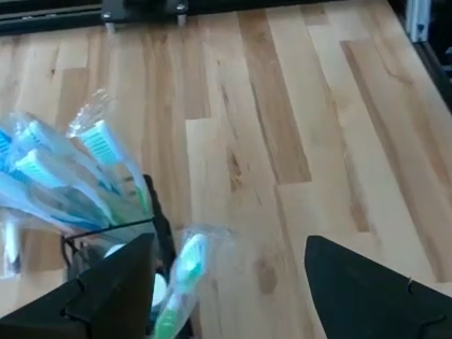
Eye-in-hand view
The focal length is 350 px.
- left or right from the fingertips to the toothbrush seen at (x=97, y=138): left
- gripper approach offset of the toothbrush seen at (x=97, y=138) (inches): 3.2
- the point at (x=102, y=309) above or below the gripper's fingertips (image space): below
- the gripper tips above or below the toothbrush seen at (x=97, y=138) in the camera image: below
